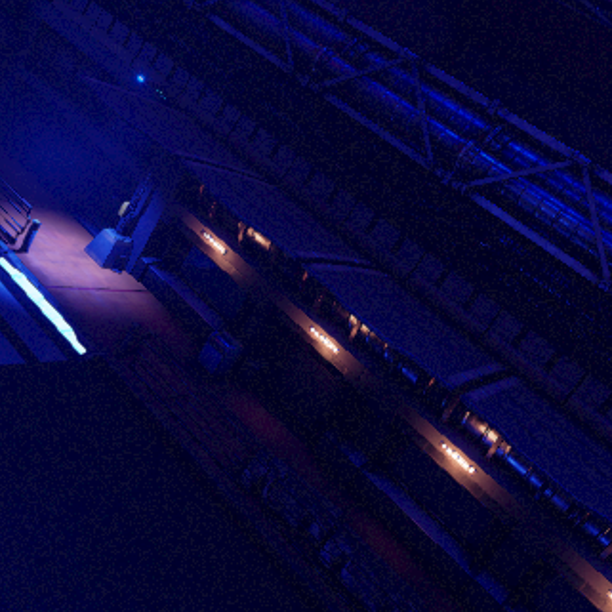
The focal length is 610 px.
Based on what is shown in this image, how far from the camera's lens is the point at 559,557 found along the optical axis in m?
13.7

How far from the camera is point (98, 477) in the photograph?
13.5m

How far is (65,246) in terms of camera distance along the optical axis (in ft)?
70.0

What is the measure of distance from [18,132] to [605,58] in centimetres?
2415

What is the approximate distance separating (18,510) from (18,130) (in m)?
18.7

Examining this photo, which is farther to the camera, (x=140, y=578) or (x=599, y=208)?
(x=599, y=208)

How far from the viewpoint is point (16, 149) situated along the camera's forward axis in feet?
86.2

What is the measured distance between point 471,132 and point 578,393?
694 centimetres

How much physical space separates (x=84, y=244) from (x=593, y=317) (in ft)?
54.4

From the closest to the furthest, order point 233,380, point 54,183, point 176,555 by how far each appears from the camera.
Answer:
point 176,555 → point 233,380 → point 54,183

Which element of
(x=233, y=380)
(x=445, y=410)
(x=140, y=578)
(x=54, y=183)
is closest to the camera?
(x=140, y=578)

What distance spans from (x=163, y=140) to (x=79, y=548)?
358 inches

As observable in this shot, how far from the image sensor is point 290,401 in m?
19.0

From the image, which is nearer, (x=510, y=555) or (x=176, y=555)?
(x=176, y=555)

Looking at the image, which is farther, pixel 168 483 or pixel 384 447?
pixel 384 447

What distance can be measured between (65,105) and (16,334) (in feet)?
36.3

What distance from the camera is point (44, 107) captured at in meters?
25.8

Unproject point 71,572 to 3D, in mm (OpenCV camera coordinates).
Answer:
(-3818, 4519, 11288)

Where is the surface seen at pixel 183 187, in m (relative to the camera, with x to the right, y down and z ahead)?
(-3.77, -3.90, 21.04)

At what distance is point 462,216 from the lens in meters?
16.6

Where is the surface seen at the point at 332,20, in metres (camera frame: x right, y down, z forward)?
(0.95, -8.72, 18.64)

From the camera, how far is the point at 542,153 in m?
14.2

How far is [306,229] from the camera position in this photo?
49.4 feet
